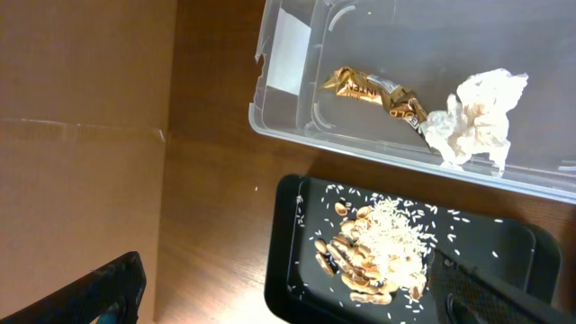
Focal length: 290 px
Question: Describe the move, relative to the hand, that would put the fingertips at the gold wrapper at (373, 90).
Answer: In the tool frame, the gold wrapper at (373, 90) is offset from the fingertips by 90 mm right, 5 mm up and 239 mm forward.

Question: Is the separation between the shallow black tray at (288, 235) and the tool tip below 670 mm? (yes/no)
Answer: Yes.

